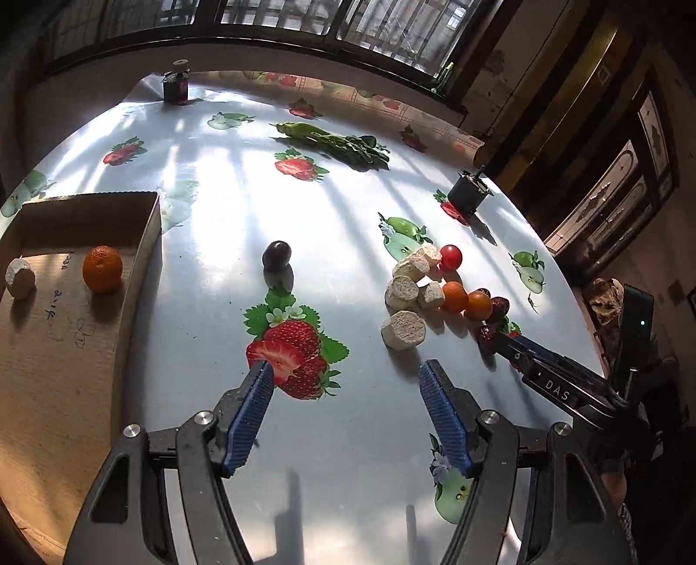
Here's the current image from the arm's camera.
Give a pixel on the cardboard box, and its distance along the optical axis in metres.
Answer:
(x=147, y=234), 0.157 meters
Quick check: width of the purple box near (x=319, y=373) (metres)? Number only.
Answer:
Not in frame.
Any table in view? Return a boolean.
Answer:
True
